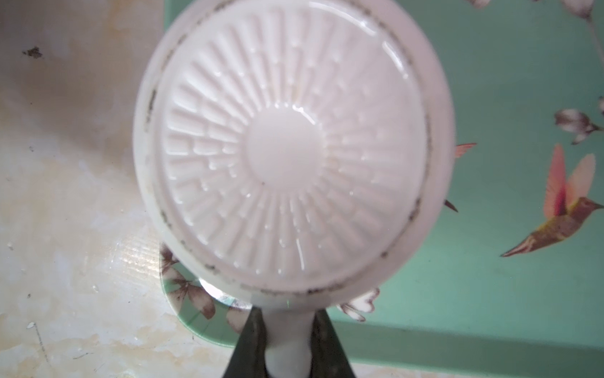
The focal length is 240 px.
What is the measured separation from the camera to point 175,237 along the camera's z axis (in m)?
0.065

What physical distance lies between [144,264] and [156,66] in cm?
15.0

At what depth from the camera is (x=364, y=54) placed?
6.0 centimetres

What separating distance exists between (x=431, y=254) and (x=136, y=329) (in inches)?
8.16

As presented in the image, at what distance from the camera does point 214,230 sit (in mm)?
66

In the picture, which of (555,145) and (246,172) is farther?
(555,145)

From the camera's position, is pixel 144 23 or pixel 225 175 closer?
pixel 225 175

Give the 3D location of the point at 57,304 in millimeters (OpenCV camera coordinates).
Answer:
(-177, 78, 169)

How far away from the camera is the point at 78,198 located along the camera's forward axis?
0.516 ft

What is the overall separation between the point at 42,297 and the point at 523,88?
34.1cm

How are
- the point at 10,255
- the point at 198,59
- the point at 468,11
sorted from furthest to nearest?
the point at 10,255
the point at 468,11
the point at 198,59

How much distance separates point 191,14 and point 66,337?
0.768 ft

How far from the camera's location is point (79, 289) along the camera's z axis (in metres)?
0.167

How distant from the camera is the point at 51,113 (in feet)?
0.487

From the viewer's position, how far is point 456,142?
0.148 metres

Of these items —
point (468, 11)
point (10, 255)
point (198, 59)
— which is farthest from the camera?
point (10, 255)

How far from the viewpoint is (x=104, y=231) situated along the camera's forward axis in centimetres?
16.1

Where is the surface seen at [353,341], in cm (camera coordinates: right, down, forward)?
(3.1, 8.9, 16.0)

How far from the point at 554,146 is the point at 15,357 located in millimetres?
389

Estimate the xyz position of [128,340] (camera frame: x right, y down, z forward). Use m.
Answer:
(-0.125, 0.102, 0.173)

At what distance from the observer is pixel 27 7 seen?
13.8 centimetres

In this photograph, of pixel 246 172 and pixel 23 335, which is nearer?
pixel 246 172
